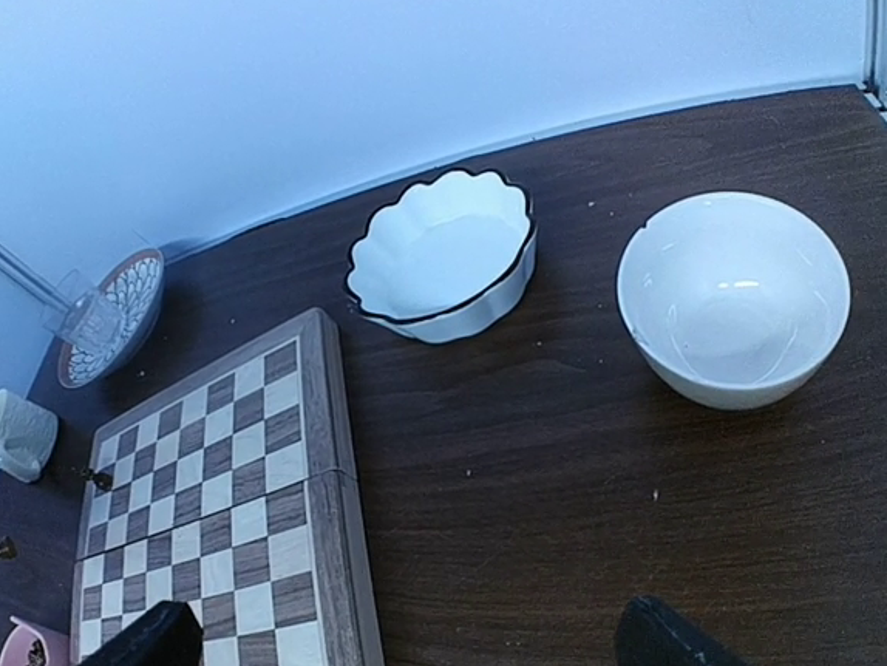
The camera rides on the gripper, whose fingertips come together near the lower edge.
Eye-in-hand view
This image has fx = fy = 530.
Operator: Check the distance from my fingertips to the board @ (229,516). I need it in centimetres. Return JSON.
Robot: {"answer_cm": 26.8}
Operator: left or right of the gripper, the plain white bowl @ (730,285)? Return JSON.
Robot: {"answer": "right"}
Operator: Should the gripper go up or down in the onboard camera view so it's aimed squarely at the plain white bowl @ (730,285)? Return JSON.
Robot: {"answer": "up"}
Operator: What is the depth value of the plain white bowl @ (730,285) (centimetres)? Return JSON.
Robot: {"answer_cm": 24.5}
